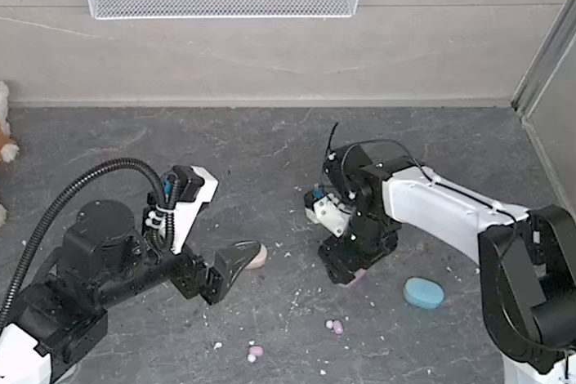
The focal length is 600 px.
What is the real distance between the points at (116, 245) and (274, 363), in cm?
43.5
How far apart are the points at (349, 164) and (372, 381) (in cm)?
32.6
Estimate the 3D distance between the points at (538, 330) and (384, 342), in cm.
40.2
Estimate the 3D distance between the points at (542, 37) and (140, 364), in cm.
95.7
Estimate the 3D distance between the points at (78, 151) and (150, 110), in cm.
17.4
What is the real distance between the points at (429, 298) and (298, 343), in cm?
22.0
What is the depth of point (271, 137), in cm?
118.0
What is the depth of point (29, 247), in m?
0.534
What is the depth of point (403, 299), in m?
0.950
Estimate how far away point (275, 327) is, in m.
0.927
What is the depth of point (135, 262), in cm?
63.3
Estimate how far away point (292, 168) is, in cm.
112.9
